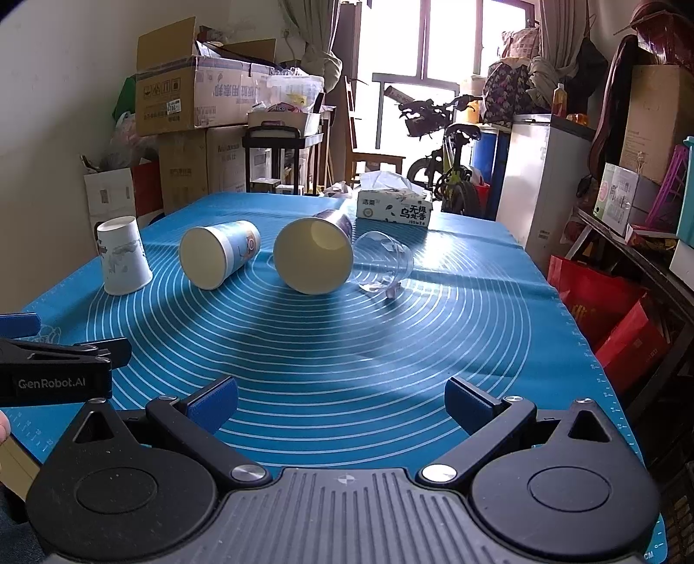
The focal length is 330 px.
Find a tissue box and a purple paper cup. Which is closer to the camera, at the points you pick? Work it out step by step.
Tissue box: pixel (396, 206), depth ~ 55.4 cm
Purple paper cup: pixel (314, 257), depth ~ 32.6 cm
Comparison: 32.6 < 55.4
Answer: purple paper cup
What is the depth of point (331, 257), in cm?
32.4
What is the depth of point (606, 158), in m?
0.829
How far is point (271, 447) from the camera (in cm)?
18.7
